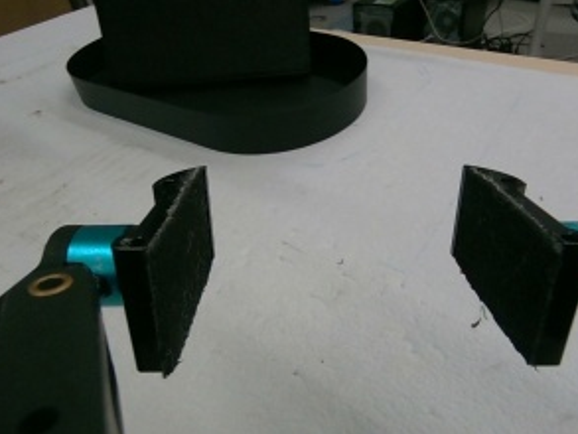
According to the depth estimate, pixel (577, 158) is 9.8in from the camera.
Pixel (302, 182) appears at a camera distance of 10.5in.
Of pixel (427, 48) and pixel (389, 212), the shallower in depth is pixel (389, 212).
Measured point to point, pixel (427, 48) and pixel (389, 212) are 10.6in apart.
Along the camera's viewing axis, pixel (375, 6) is 58.5in out.
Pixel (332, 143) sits 11.7in from the camera.
